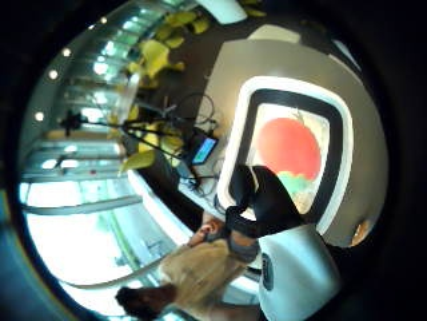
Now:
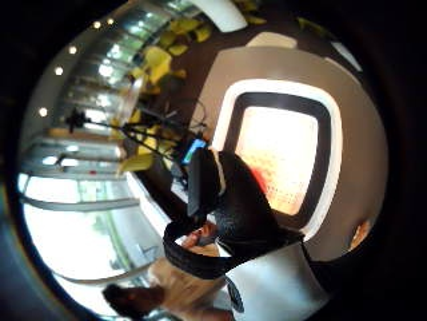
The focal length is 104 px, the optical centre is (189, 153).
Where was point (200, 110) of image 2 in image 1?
[207, 105]
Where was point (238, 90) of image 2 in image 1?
[251, 88]
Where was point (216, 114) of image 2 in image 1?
[228, 112]
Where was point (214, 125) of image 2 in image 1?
[225, 122]
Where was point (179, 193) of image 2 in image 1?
[187, 192]
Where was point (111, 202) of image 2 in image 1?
[113, 201]
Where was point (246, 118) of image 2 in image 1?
[259, 116]
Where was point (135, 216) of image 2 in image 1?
[138, 212]
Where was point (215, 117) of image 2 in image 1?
[226, 114]
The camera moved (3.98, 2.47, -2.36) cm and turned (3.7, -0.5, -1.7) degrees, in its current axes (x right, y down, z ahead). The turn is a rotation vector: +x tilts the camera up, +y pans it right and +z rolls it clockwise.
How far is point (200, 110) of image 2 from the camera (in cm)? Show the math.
Same point in image 1: (207, 105)
Lens distortion: small
With the camera's turn undone = (207, 105) rotated by (-3.7, 0.5, 1.7) degrees = (209, 113)
Disparity in x = 209 - 200 = 9 px, too small to triangulate
Depth by eye ≈ 49.1 cm
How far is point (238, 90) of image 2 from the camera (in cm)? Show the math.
Same point in image 1: (251, 88)
Lens distortion: too large to triangulate
Depth by eye ≈ 26.5 cm
